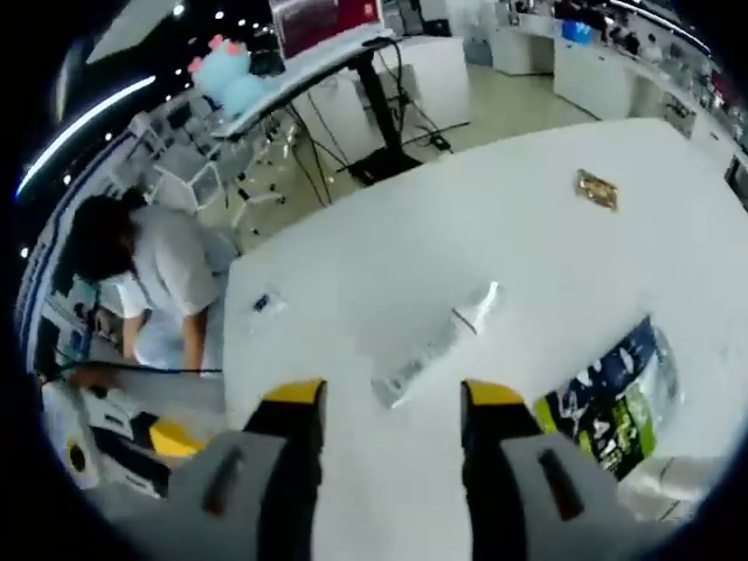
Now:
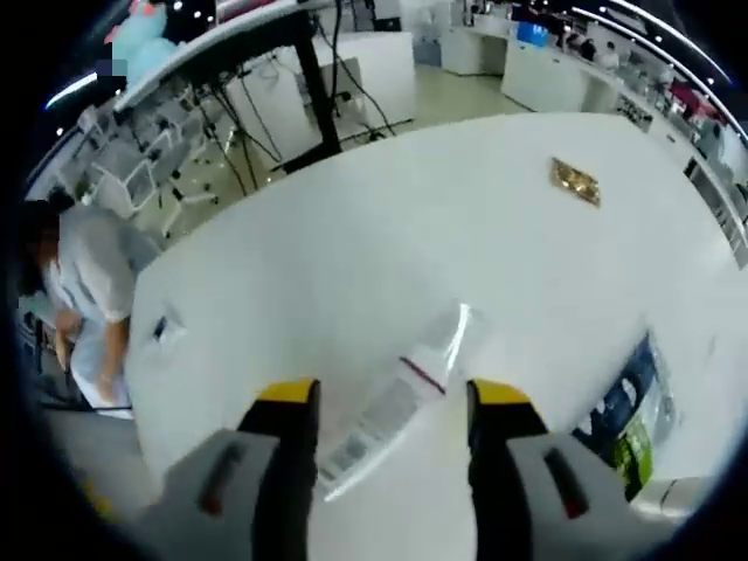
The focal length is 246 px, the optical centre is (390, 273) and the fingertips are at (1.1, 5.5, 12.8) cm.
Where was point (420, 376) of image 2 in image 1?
[463, 321]
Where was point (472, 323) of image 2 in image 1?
[498, 296]
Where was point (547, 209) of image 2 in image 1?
[567, 216]
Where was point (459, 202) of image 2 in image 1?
[496, 213]
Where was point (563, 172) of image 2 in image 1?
[588, 182]
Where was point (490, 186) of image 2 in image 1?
[522, 199]
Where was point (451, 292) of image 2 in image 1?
[483, 274]
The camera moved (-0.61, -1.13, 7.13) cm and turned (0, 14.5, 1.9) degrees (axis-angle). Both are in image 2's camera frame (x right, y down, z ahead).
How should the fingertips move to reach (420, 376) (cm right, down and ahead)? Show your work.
Match in image 1: (463, 321)
Lens distortion: too large to triangulate
Depth by eye ≈ 10.0 cm
Right of the camera ≈ 1.3 cm
Down from the camera ≈ 4.5 cm
Offset = (right, down, depth) − fingertips = (1.3, 4.5, 10.0) − (1.1, 5.5, 12.8) = (0.2, -1.0, -2.8) cm
Between the fingers? maybe
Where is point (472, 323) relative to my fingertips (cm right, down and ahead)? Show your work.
Match in image 1: (498, 296)
Lens distortion: too large to triangulate
Depth by eye ≈ 13.7 cm
Right of the camera ≈ 4.8 cm
Down from the camera ≈ 2.9 cm
Offset = (right, down, depth) − fingertips = (4.8, 2.9, 13.7) − (1.1, 5.5, 12.8) = (3.7, -2.6, 0.9) cm
Between the fingers? no
